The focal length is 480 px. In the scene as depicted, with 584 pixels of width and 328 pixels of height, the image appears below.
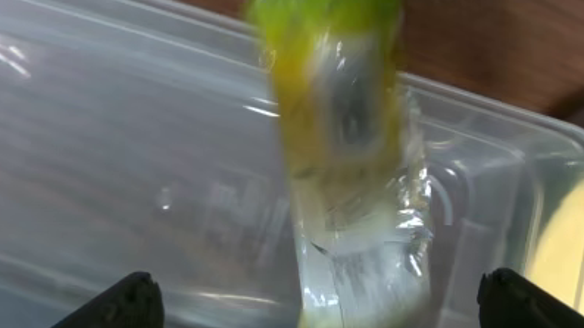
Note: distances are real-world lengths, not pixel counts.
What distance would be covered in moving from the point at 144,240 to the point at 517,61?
0.218 m

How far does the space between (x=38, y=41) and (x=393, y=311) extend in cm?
22.5

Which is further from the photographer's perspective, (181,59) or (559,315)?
(181,59)

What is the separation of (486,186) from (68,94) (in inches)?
8.76

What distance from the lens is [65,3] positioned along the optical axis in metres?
0.256

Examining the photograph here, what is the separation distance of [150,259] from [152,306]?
0.504 ft

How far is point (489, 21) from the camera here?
25.3 centimetres

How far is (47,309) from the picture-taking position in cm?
24.5

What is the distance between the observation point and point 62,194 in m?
0.248

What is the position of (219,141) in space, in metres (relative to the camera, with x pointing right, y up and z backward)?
(-0.037, 0.012, -0.248)

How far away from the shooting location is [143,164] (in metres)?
0.248

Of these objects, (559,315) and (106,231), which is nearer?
(559,315)

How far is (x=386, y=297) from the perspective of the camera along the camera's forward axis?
8.66 inches

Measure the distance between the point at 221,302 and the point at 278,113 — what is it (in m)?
0.097

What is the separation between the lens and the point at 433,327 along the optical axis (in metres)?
0.241

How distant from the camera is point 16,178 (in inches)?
9.81

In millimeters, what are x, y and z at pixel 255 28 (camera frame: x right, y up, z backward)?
(-19, 72, -251)

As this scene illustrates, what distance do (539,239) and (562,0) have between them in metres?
0.133

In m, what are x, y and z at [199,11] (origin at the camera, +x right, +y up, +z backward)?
(-0.050, 0.082, -0.254)

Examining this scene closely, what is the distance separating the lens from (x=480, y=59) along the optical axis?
0.252 meters
